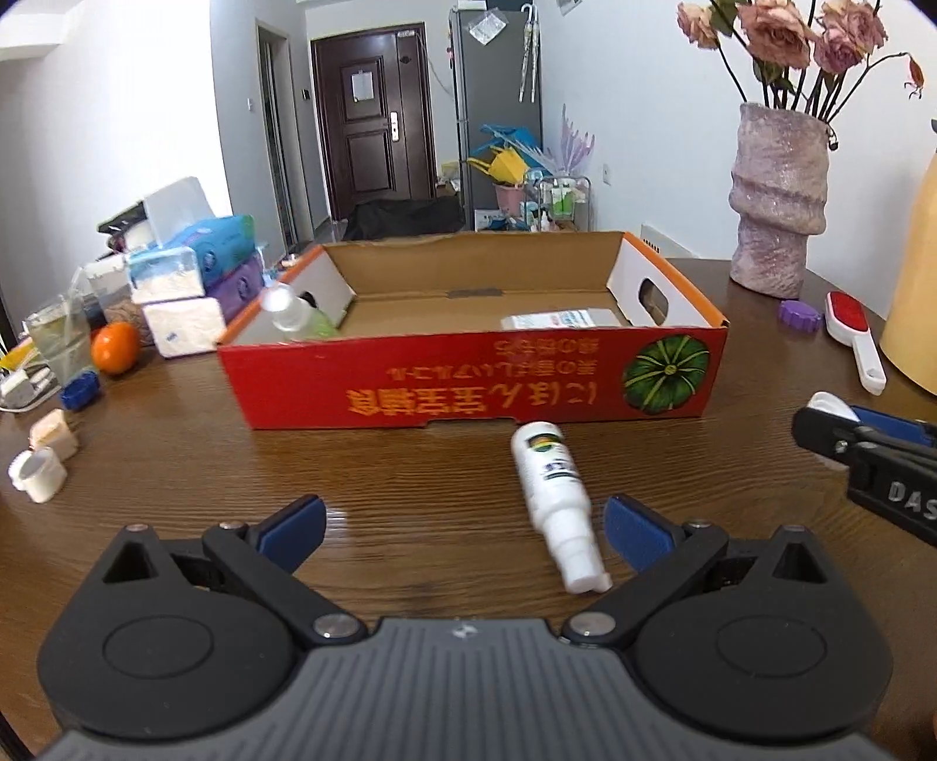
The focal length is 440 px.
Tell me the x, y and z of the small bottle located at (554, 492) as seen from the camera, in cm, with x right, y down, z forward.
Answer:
(4.1, 4.8, 19.8)
